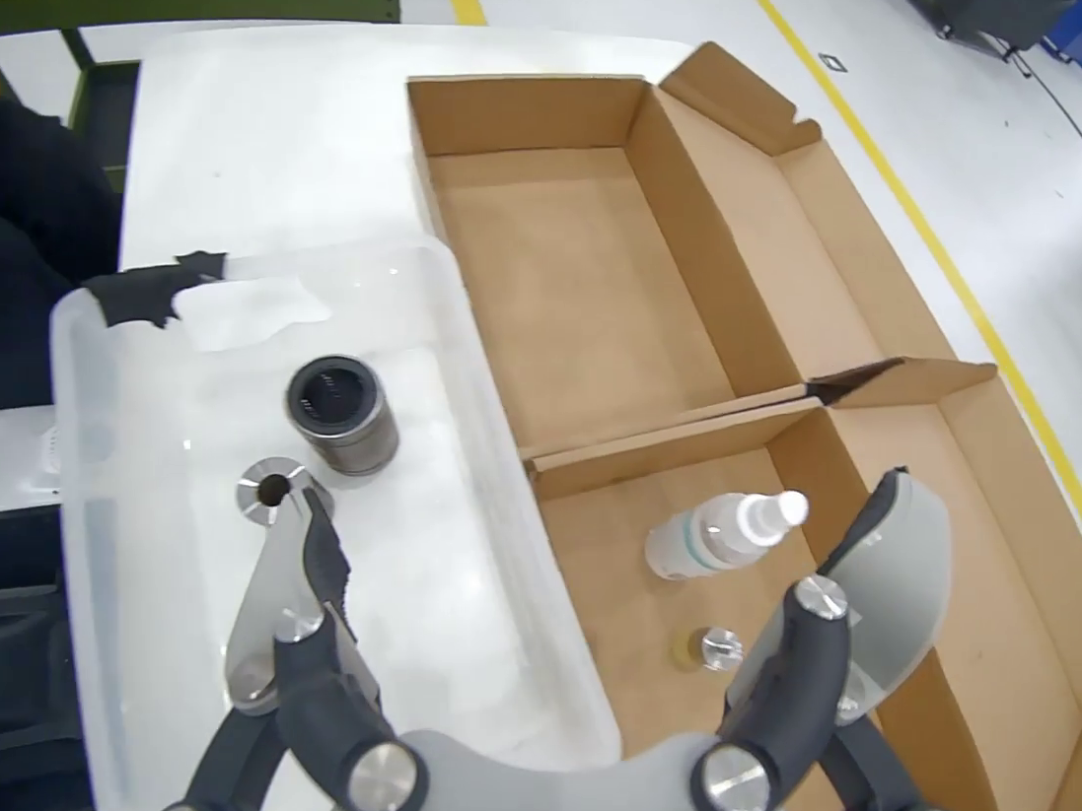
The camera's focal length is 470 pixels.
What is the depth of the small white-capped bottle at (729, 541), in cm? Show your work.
Physical size ≈ 3.9 cm
Edges: (718, 495), (736, 567)
Apparent size = √((736 − 718)² + (567 − 495)²) = 74 px
Depth = focal length × physical size / apparent size = 470 × 3.9 / 74 = 24.8 cm
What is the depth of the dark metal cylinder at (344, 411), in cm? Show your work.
Physical size ≈ 7.4 cm
Edges: (305, 366), (388, 462)
Apparent size = √((388 − 305)² + (462 − 366)²) = 127 px
Depth = focal length × physical size / apparent size = 470 × 7.4 / 127 = 27.4 cm
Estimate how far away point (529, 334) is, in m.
0.367
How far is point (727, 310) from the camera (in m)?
0.375
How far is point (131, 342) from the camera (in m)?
0.251
